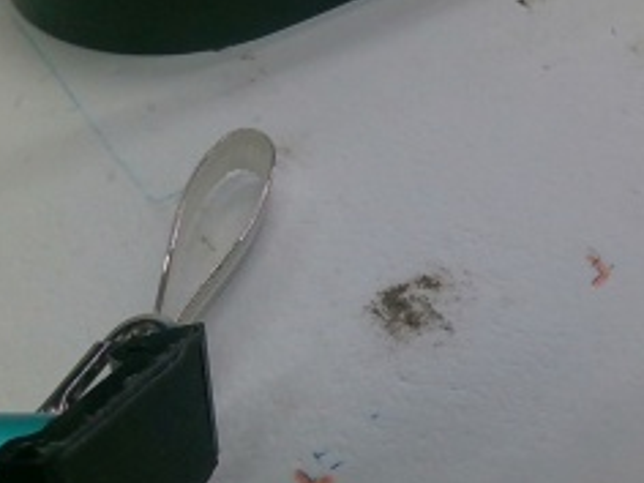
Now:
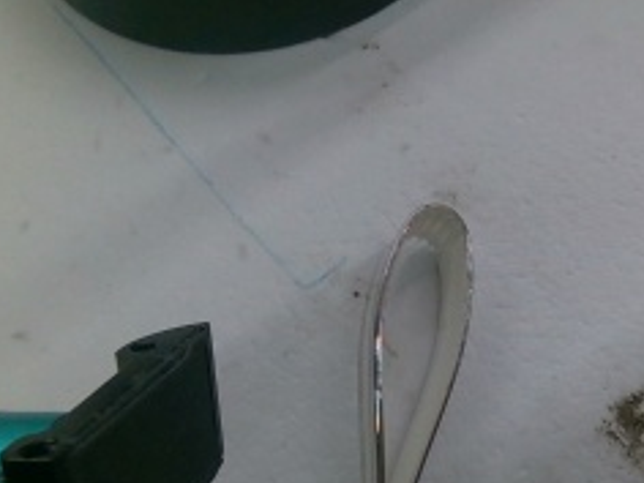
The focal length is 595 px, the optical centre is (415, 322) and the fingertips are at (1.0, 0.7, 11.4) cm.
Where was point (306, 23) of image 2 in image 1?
[202, 38]
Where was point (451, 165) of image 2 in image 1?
[290, 131]
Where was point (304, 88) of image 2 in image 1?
[190, 80]
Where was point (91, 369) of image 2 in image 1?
out of view
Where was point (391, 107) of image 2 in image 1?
[253, 94]
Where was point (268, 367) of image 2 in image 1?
[109, 252]
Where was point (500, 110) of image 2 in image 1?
[337, 100]
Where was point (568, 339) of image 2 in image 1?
[355, 246]
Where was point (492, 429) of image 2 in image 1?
[279, 303]
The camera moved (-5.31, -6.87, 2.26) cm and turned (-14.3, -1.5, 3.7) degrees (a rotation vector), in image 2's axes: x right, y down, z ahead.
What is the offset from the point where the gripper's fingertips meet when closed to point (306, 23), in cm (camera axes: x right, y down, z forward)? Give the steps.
In image 1: (202, 38)
Lens distortion: small
With the camera's turn undone = (202, 38) rotated by (14.3, 1.5, -3.7) degrees = (159, -152)
Parallax in y = -152 − 23 = -175 px
Pixels from centre = -152 − 322 = -474 px
Depth = (focal length × move down − pixels from centre × move ahead) ÷ parallax = (595 × (-6.87) − (-474) × 2.26) ÷ (-175) = (-4087.65 − (-1071.24)) ÷ (-175) = -3016.41 ÷ (-175) = 17.2 cm
Right of the camera = (x − centre x) × depth ÷ focal length = (306 − 415) × 17.2 ÷ 595 = -3.2 cm
Down from the camera = (y − centre y) × depth ÷ focal length = (23 − 322) × 17.2 ÷ 595 = -8.6 cm
Offset = (right, down, depth) − fingertips = (-3.2, -8.6, 17.2) − (1.0, 0.7, 11.4) = (-4.2, -9.3, 5.8) cm
Would the fingertips close on that exact spot? no
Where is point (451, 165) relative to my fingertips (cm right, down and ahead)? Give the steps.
In image 1: (290, 131)
Lens distortion: small
With the camera's turn undone = (290, 131) rotated by (14.3, 1.5, -3.7) degrees = (274, -40)
Parallax in y = -40 − 165 = -205 px
Pixels from centre = -40 − 322 = -362 px
Depth = (focal length × move down − pixels from centre × move ahead) ÷ parallax = (595 × (-6.87) − (-362) × 2.26) ÷ (-205) = (-4087.65 − (-818.12)) ÷ (-205) = -3269.53 ÷ (-205) = 15.9 cm
Right of the camera = (x − centre x) × depth ÷ focal length = (451 − 415) × 15.9 ÷ 595 = 1.0 cm
Down from the camera = (y − centre y) × depth ÷ focal length = (165 − 322) × 15.9 ÷ 595 = -4.2 cm
Offset = (right, down, depth) − fingertips = (1.0, -4.2, 15.9) − (1.0, 0.7, 11.4) = (0.0, -4.9, 4.5) cm
Would the fingertips close on that exact spot? no
